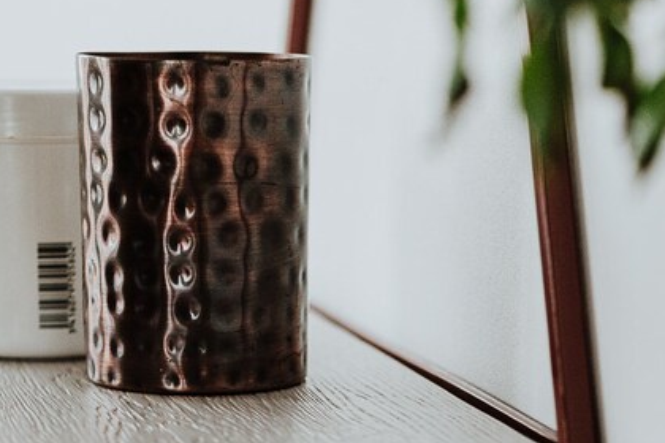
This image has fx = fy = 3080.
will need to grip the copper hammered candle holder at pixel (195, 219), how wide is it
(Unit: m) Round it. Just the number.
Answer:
0.07
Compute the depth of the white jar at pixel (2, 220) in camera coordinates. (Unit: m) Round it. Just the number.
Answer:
1.08
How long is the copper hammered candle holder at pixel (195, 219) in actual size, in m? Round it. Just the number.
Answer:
0.11
